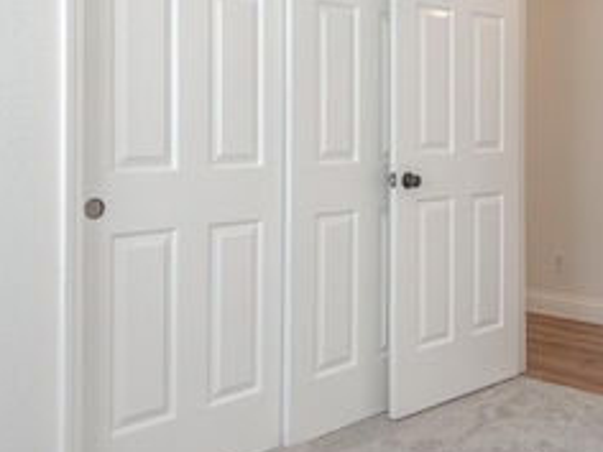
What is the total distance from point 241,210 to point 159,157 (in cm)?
34

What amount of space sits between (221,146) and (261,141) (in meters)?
0.16

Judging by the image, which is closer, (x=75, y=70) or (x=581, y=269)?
(x=75, y=70)

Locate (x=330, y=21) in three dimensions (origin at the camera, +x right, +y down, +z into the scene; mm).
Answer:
(109, -739, 2830)

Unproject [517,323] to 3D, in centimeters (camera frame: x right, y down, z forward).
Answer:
(97, 44, 353)

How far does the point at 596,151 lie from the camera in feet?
14.6

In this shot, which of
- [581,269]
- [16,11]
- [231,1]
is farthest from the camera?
[581,269]

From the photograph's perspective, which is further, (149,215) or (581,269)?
(581,269)

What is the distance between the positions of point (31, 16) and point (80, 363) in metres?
0.94

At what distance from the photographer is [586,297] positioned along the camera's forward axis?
4.59m

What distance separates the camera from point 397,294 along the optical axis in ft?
9.92

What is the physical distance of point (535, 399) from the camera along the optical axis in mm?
3248

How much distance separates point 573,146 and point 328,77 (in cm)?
230

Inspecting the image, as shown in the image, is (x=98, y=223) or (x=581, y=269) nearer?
(x=98, y=223)

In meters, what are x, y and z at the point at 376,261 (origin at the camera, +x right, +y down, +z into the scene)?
(0.30, 0.13, 3.09)

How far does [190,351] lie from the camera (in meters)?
2.63

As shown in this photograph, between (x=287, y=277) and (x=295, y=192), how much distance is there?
0.95ft

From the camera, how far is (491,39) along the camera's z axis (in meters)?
3.26

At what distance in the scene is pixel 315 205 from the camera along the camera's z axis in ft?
9.42

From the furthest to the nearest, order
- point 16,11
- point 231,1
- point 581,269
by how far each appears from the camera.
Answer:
point 581,269 → point 231,1 → point 16,11

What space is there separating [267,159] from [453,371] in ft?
3.98

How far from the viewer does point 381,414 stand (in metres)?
3.15

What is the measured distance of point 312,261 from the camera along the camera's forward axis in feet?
9.48
